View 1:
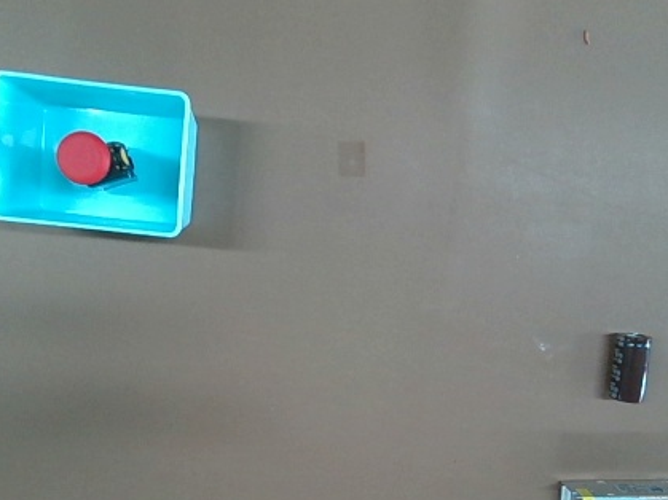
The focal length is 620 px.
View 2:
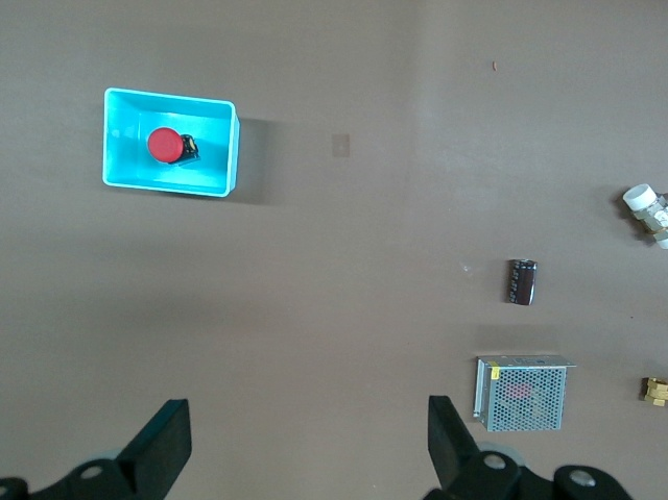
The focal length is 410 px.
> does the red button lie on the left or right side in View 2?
left
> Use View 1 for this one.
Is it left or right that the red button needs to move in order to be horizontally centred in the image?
right
